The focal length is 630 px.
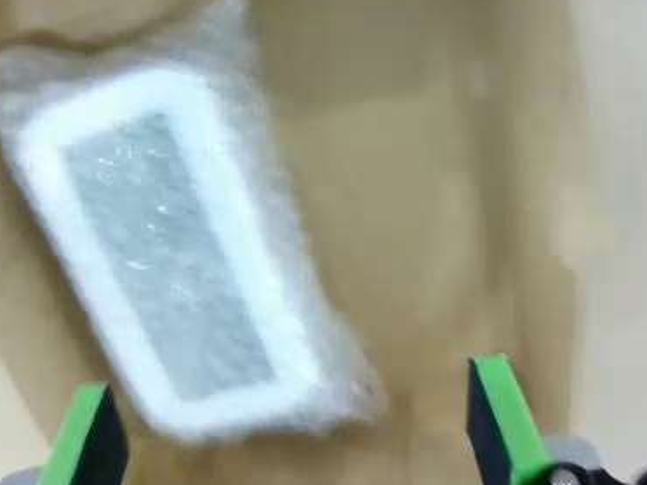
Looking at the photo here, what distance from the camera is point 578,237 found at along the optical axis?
180 millimetres

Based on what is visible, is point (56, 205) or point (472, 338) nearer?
point (56, 205)

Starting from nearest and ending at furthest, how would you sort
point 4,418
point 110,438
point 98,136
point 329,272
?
point 110,438 < point 98,136 < point 4,418 < point 329,272

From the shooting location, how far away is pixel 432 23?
0.23 metres

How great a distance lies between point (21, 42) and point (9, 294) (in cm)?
10.3

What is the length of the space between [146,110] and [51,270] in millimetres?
90

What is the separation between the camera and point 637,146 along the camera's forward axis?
9.58 inches

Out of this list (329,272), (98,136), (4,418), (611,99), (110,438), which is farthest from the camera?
(329,272)

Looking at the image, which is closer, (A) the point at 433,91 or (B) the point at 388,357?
(A) the point at 433,91

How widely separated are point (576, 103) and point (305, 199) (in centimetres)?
12.6

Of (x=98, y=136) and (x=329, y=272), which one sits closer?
(x=98, y=136)

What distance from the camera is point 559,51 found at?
15.6 centimetres

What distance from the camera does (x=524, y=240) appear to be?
0.24 m

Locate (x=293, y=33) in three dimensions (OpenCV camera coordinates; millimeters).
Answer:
(-11, -78, 228)

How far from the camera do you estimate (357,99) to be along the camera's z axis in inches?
9.39

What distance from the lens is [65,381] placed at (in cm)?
23.2

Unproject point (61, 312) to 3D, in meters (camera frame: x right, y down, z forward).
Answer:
(-0.105, 0.029, 0.239)

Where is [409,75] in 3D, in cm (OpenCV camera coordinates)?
(3.3, -6.4, 23.5)

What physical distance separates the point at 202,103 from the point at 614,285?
7.98 inches

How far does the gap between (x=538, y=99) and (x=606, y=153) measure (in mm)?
83

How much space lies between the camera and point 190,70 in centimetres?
18.6

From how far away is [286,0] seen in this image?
22.2 cm

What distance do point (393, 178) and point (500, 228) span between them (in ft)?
0.17
